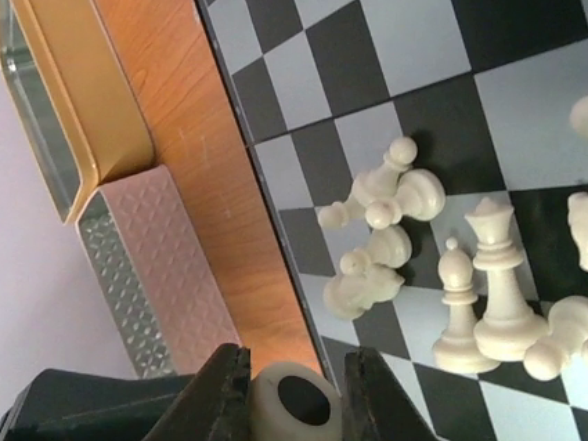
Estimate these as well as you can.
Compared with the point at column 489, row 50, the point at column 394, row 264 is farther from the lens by 5.4cm.
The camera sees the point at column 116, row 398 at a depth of 14.9cm.
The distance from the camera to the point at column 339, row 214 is 17.6cm.
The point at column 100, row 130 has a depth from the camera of 38.8cm.
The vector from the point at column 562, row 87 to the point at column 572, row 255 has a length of 4.2cm.
